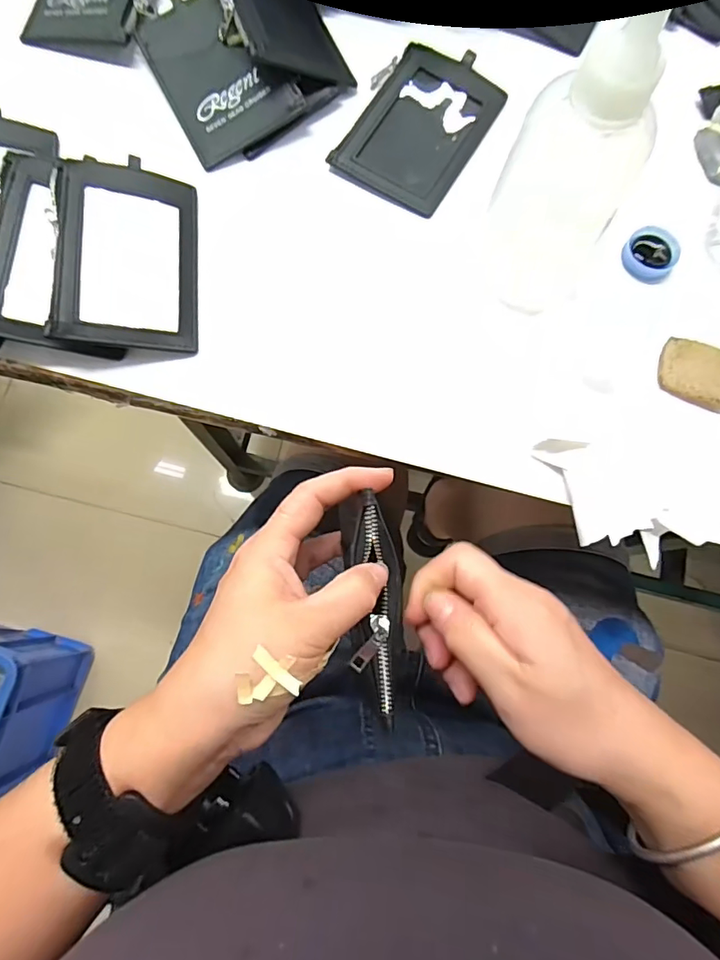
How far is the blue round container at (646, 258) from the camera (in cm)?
29.6
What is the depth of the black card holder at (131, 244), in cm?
27.8
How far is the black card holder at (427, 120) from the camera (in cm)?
31.5
